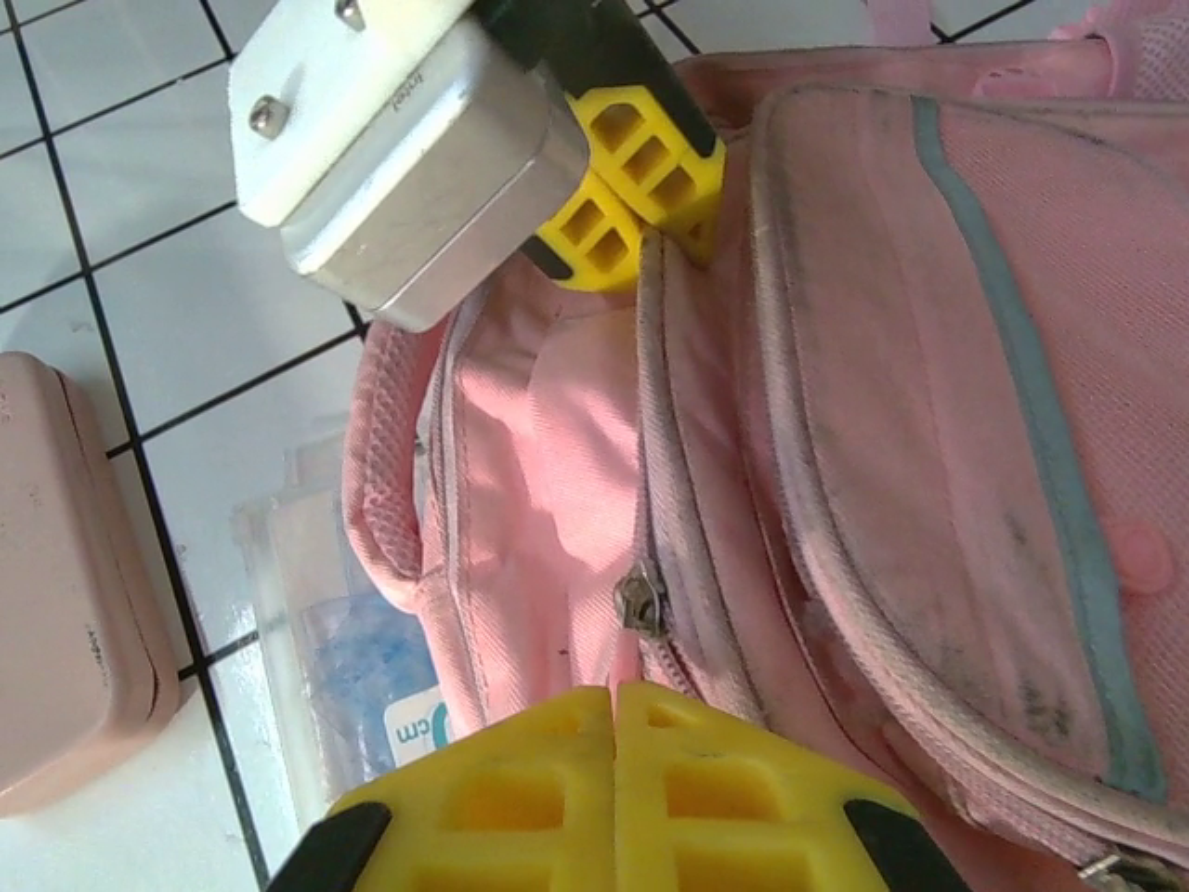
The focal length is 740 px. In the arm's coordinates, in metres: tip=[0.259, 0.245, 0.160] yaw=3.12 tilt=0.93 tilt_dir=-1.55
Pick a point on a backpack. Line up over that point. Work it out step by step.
Backpack: at (911, 363)
Spot straight below the gripper: (635, 779)
Gap right in the image ≈ 0.063 m
Gap up in the image ≈ 0.075 m
Image right, in the arm's axes = (cos(yaw), sin(yaw)) = (cos(3.12), sin(3.12)) = (-1.000, 0.022)
Image up, in the arm's axes = (-sin(yaw), cos(yaw)) = (-0.022, -1.000)
Move = gap right * image right + gap up * image up = 0.063 * (-1.000, 0.022) + 0.075 * (-0.022, -1.000) = (-0.065, -0.074) m
Goal = tip + move = (0.259, 0.245) + (-0.065, -0.074) = (0.194, 0.171) m
Distance to move = sqrt((-0.065)^2 + (-0.074)^2) = 0.098 m
Lined up already (within 0.02 m)? 0.098 >= 0.02, so no
